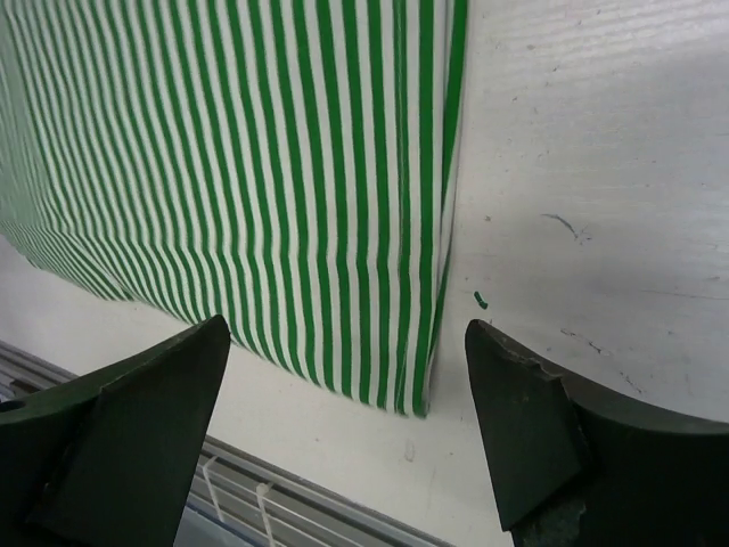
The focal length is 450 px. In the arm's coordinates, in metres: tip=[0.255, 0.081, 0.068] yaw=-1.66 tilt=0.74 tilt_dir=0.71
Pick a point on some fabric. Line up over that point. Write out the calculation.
Fabric: at (422, 389)
Where the gripper would land: (420, 277)
Error right in the image ≈ 0.003 m
Error up in the image ≈ -0.059 m
Image right, in the arm's axes = (cos(yaw), sin(yaw)) = (cos(-1.66), sin(-1.66)) = (-0.089, -0.996)
Image up, in the arm's axes = (-sin(yaw), cos(yaw)) = (0.996, -0.089)
Move = error right × image right + error up × image up = 0.003 × (-0.089, -0.996) + (-0.059) × (0.996, -0.089) = (-0.059, 0.002) m
Target = tip + move = (0.255, 0.081) + (-0.059, 0.002) = (0.196, 0.083) m
Length of the move = √((-0.059)² + 0.002²) = 0.059 m
Lined up before the move (within 0.02 m)? 0.059 ≥ 0.02, so no
